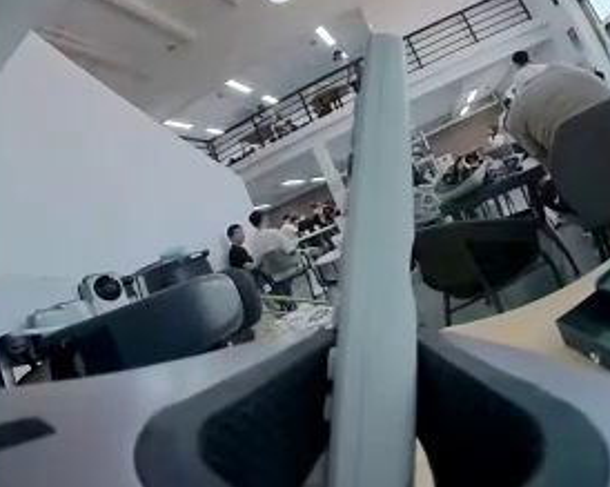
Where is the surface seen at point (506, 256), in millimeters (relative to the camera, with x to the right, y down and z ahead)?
(711, 73, 1084)

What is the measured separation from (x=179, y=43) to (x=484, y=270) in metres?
7.476

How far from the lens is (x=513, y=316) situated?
75.9 centimetres

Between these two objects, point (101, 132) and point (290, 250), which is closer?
point (101, 132)

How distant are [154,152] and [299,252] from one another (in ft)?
6.872

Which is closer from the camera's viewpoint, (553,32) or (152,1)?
(553,32)

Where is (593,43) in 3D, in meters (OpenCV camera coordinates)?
(4.578, -3.060, 3.512)

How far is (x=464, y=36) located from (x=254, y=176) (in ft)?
17.672

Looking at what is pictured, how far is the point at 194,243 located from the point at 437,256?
127.43 inches

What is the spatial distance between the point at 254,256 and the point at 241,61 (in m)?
4.609

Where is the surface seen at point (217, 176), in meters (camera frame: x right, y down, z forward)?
(-1.307, -0.944, 4.920)

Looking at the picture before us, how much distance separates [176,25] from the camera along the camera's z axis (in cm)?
582.2

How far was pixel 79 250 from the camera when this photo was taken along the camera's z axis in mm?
2482

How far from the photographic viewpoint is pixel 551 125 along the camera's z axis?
100.8 cm

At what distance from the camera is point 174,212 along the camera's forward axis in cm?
381.0

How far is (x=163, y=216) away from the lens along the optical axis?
3596mm

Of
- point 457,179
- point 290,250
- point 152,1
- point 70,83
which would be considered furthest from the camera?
point 152,1

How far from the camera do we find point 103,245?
8.964 feet

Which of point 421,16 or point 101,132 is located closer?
point 101,132

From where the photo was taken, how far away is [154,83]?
6.745 metres

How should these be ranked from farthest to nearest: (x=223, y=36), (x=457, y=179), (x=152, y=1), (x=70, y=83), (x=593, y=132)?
(x=223, y=36) > (x=152, y=1) > (x=70, y=83) > (x=457, y=179) > (x=593, y=132)

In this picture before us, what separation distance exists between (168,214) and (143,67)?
5.067 meters

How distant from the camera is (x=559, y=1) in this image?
11.819 ft
